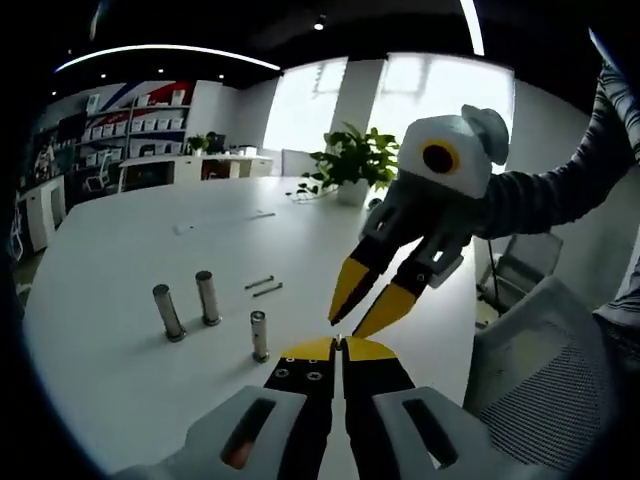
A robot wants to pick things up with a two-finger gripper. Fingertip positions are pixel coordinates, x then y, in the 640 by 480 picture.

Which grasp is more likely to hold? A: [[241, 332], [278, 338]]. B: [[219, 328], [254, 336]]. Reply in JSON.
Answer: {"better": "A", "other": "finger_hits_object"}

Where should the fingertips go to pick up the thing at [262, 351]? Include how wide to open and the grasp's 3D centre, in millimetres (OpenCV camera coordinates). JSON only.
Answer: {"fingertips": [[252, 356], [267, 322]], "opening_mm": 46, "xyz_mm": [-70, 88, 176]}

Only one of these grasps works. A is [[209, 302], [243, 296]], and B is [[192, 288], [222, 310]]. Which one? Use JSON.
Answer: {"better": "B", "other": "finger_hits_object"}

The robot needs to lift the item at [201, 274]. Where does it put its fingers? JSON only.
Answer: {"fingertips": [[190, 300], [224, 295]]}

